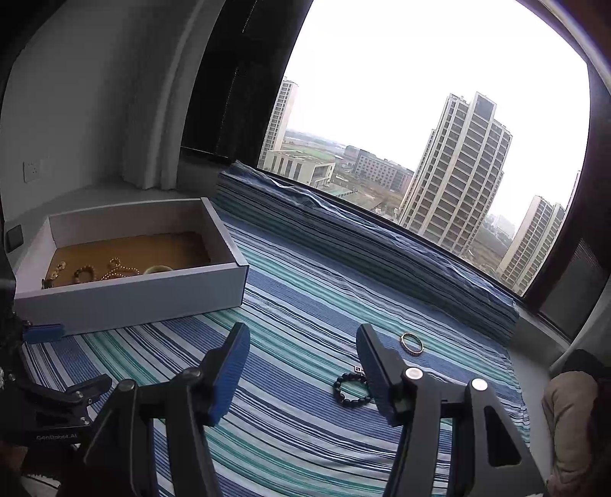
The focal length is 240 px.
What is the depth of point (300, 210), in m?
0.69
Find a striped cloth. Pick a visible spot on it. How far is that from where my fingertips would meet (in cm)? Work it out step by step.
Where the fingertips would meet: pixel (304, 328), depth: about 12.9 cm
Striped cloth: pixel (293, 213), depth: about 70.1 cm
Ahead = object depth - fingertip depth = 70.1 - 12.9 = 57.2 cm
Right of the fingertips: about -2.8 cm
Down from the fingertips: about -19.0 cm
Distance = sqrt(ahead^2 + right^2 + down^2) = sqrt(57.2^2 + (-2.8)^2 + (-19.0)^2) = 60.3 cm
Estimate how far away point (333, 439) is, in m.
0.27
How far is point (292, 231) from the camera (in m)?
0.71
